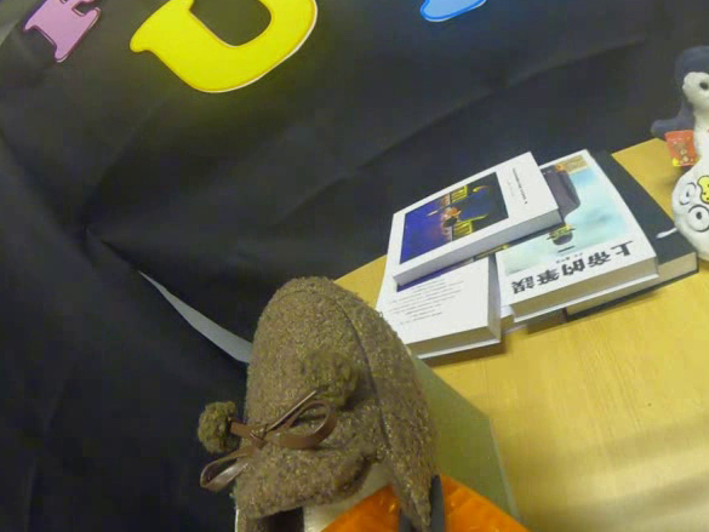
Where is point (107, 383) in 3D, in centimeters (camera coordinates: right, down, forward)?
(-58.1, 27.0, 74.8)

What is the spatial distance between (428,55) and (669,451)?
0.696 metres

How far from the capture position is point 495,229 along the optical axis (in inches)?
17.32

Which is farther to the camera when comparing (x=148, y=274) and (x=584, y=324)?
(x=148, y=274)

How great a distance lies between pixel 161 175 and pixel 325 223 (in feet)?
1.285

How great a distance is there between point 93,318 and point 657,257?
105.1cm

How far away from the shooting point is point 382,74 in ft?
1.998

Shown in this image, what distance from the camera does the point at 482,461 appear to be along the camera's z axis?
29.2cm

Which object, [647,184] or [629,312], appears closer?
[629,312]

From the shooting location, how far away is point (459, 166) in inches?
27.97

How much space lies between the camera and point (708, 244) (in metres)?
0.279

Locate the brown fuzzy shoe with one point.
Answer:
[327,408]

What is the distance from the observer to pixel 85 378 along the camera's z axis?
2.319 ft

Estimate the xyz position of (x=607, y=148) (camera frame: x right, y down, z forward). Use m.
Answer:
(0.448, -0.274, 0.602)

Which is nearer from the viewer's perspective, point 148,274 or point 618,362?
point 618,362

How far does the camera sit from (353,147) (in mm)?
714

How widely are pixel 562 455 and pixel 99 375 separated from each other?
0.906 metres

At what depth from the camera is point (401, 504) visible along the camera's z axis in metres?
0.102
